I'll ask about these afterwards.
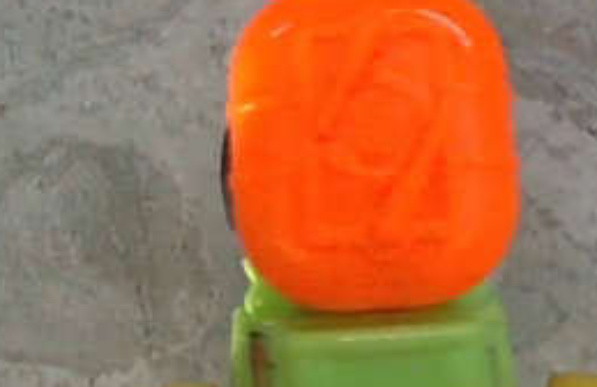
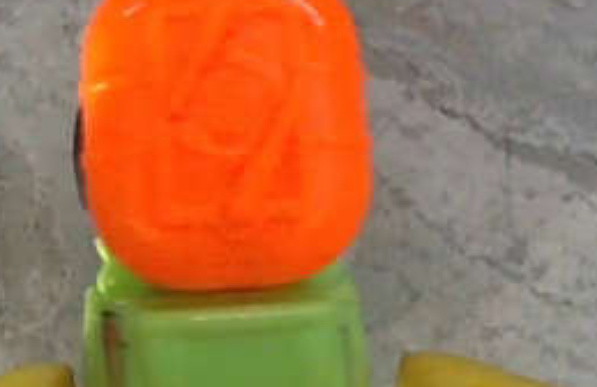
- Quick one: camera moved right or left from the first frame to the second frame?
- Right
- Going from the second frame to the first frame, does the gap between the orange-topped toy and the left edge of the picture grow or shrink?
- Grow
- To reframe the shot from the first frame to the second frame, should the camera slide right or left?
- Right
